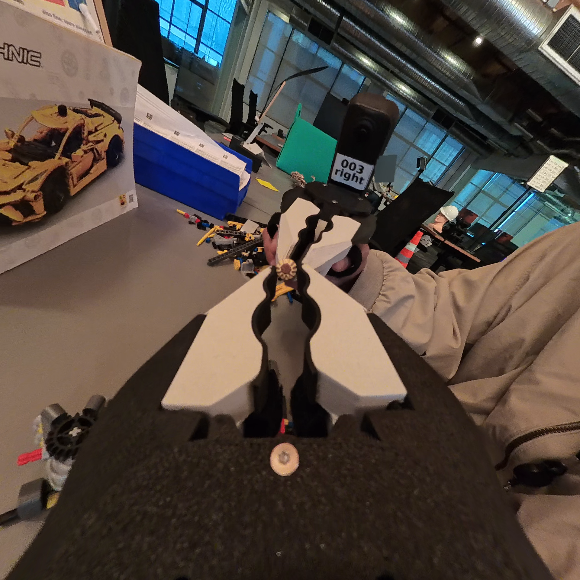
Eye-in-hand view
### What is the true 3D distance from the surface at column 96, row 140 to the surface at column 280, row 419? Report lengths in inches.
14.5 inches

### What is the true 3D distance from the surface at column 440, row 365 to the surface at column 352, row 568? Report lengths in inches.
18.6 inches

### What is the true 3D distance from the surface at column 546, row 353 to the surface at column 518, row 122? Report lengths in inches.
244.6 inches

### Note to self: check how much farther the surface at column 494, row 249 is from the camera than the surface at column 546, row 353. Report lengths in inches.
133.2 inches

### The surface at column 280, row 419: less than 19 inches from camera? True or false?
True

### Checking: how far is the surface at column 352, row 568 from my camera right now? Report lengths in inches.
1.5 inches

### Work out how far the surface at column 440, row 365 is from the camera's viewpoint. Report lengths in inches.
16.7 inches

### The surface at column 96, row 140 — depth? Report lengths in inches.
11.1 inches

